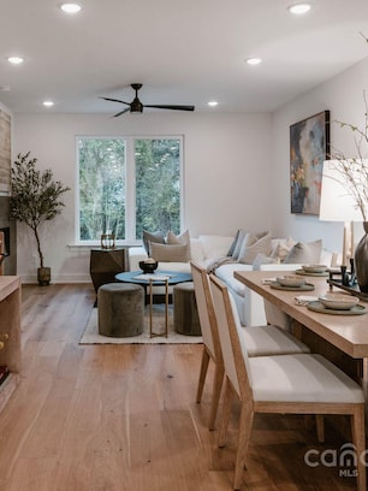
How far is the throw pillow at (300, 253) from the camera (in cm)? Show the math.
Edges: (285, 257), (321, 256)
Real span ≈ 34.3 cm
Apparent span = √((321 - 285)² + (257 - 256)²) = 36 px
Focal length ≈ 520 px
Distance = focal length · real span / apparent span = 520 · 34.3 / 36 = 495.4 cm
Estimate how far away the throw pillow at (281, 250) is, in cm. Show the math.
Edges: (270, 242), (296, 242)
Real span ≈ 28.6 cm
Apparent span = 296 - 270 = 26 px
Distance = focal length · real span / apparent span = 520 · 28.6 / 26 = 572.0 cm
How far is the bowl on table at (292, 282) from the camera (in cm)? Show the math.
Edges: (276, 281), (306, 281)
Real span ≈ 16.0 cm
Apparent span = 306 - 276 = 30 px
Distance = focal length · real span / apparent span = 520 · 16.0 / 30 = 277.3 cm
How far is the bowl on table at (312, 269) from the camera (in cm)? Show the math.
Edges: (301, 268), (327, 269)
Real span ≈ 16.7 cm
Apparent span = √((327 - 301)² + (269 - 268)²) = 26 px
Distance = focal length · real span / apparent span = 520 · 16.7 / 26 = 334.0 cm
